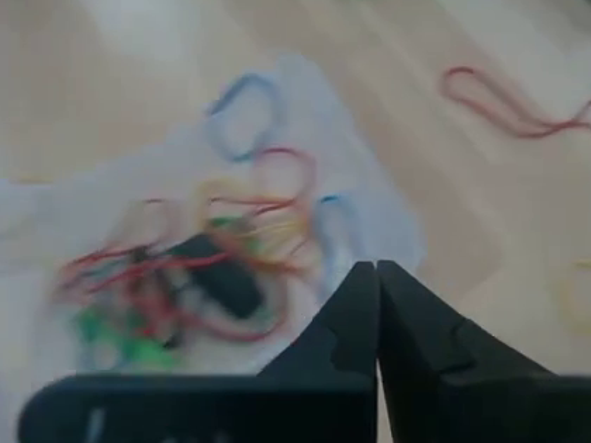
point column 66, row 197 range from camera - 31 cm.
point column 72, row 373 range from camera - 27 cm.
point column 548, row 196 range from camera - 29 cm.
